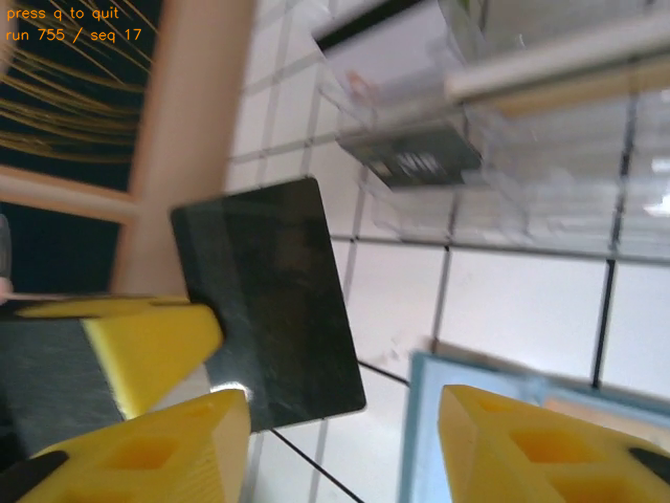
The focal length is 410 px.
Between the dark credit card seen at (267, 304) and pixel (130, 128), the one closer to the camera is the dark credit card seen at (267, 304).
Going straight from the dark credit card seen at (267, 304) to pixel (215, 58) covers 62.5 cm.
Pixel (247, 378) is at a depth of 14.6 cm.
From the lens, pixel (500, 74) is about 15.8 cm away.
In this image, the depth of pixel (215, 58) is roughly 64.9 cm.
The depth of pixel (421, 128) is 21.6 cm.
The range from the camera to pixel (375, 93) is 24.8 cm.
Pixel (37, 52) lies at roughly 52.0 cm from the camera.
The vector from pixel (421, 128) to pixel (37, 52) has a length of 55.4 cm.
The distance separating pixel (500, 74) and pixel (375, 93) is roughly 10.2 cm.
